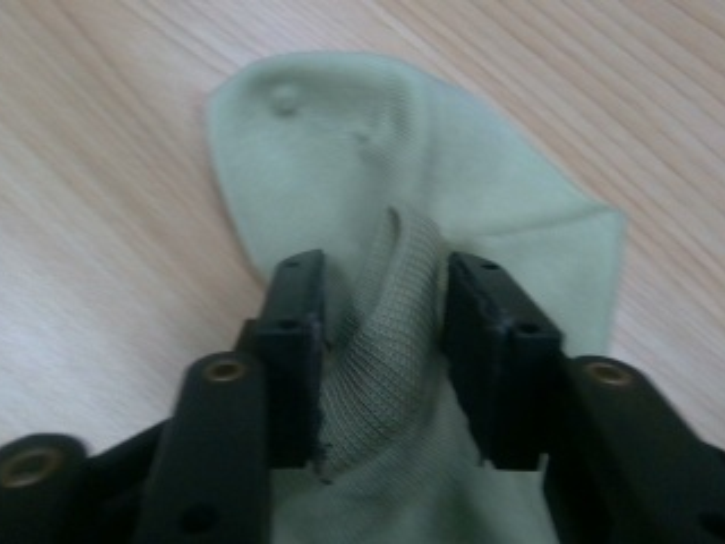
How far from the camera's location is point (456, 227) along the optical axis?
10.9cm

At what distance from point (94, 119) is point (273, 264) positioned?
2.38 inches

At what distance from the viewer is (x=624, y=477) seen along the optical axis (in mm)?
54

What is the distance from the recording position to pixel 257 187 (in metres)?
0.10

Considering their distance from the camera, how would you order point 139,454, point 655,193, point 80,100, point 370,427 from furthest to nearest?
1. point 655,193
2. point 80,100
3. point 370,427
4. point 139,454

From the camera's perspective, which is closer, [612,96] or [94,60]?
[94,60]

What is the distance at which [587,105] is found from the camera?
0.459 ft

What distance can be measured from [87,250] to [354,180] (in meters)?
0.06

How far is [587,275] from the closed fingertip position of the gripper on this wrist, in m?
0.05

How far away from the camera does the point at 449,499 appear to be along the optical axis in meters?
0.10

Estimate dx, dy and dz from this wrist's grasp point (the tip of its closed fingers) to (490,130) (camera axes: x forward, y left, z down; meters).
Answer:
(0.008, -0.028, -0.043)

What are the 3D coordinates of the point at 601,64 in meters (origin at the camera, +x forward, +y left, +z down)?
(0.144, -0.068, -0.059)

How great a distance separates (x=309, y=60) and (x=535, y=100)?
67 millimetres

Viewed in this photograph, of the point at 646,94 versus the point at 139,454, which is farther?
the point at 646,94

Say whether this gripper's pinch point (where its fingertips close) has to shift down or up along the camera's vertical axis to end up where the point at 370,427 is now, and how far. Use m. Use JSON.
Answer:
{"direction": "down", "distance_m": 0.021}

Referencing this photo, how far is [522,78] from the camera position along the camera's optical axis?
0.14 m

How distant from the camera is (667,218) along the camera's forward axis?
5.35 inches

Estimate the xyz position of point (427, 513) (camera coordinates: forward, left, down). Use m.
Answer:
(0.093, -0.012, 0.046)

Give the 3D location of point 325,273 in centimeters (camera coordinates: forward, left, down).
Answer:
(10.0, 0.8, 0.0)

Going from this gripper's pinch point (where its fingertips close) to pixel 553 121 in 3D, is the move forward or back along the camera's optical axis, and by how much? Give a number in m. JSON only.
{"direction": "forward", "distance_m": 0.024}

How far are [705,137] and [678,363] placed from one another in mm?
66

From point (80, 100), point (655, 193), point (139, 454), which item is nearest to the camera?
point (139, 454)

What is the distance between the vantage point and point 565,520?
0.07m

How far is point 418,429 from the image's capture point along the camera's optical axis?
3.78 inches

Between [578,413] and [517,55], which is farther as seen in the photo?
[517,55]

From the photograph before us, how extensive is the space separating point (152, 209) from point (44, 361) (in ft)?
0.13

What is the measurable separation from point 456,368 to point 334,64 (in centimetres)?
6.8
